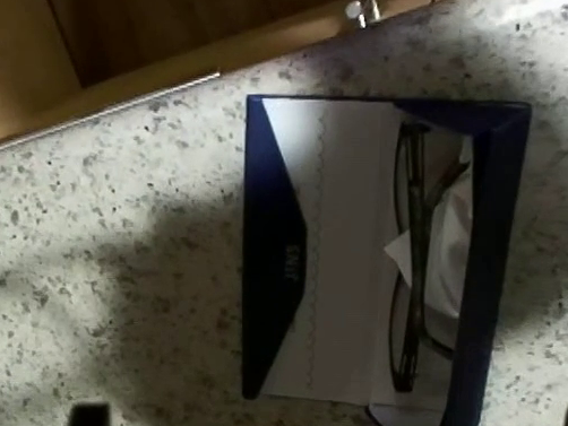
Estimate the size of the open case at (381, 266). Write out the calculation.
Real span ≈ 17.1 cm
Endpoints: (374, 424), (389, 97)
Span in pixels = sqrt((389 - 374)^2 + (424 - 97)^2) = 327 px
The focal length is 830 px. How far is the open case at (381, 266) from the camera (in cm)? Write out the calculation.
Depth = focal length * real span / span in pixels = 830 * 17.1 / 327 = 43.4 cm
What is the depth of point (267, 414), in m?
0.484
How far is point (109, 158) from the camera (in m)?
0.433
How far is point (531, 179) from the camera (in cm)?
38.2
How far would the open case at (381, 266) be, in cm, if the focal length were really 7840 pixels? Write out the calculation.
Depth = focal length * real span / span in pixels = 7840 * 17.1 / 327 = 410.0 cm
